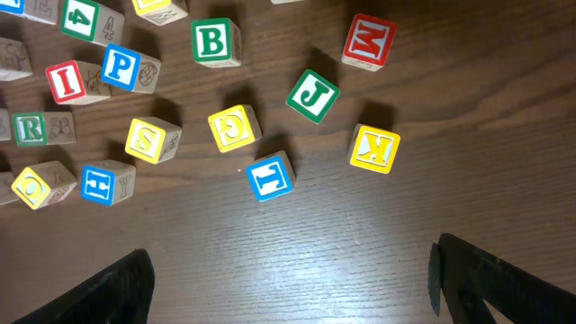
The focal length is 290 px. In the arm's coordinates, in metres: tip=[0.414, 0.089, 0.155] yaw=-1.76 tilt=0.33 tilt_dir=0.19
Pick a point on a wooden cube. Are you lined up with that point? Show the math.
Wooden cube: at (45, 184)
Where the gripper would land: (309, 179)
Gap right in the image: about -0.231 m
Gap up in the image: about -0.007 m
Image right, in the arm's axes = (cos(yaw), sin(yaw)) = (cos(-1.76), sin(-1.76)) = (-0.188, -0.982)
Image up, in the arm's axes = (-sin(yaw), cos(yaw)) = (0.982, -0.188)
Move = gap right * image right + gap up * image up = -0.231 * (-0.188, -0.982) + (-0.007) * (0.982, -0.188) = (0.037, 0.228) m
New position = tip + move = (0.414, 0.089) + (0.037, 0.228) = (0.451, 0.317) m
Length of the move = sqrt(0.037^2 + 0.228^2) = 0.231 m
Lined up (within 0.02 m)? 0.231 >= 0.02, so no
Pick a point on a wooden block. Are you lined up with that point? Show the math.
Wooden block: at (155, 135)
Where the gripper would land: (309, 179)
Gap right in the image: about -0.123 m
Gap up in the image: about 0.037 m
Image right, in the arm's axes = (cos(yaw), sin(yaw)) = (cos(-1.76), sin(-1.76)) = (-0.188, -0.982)
Image up, in the arm's axes = (-sin(yaw), cos(yaw)) = (0.982, -0.188)
Move = gap right * image right + gap up * image up = -0.123 * (-0.188, -0.982) + 0.037 * (0.982, -0.188) = (0.059, 0.114) m
New position = tip + move = (0.414, 0.089) + (0.059, 0.114) = (0.473, 0.203) m
Length of the move = sqrt(0.059^2 + 0.114^2) = 0.128 m
Lined up (within 0.02 m)? 0.128 >= 0.02, so no
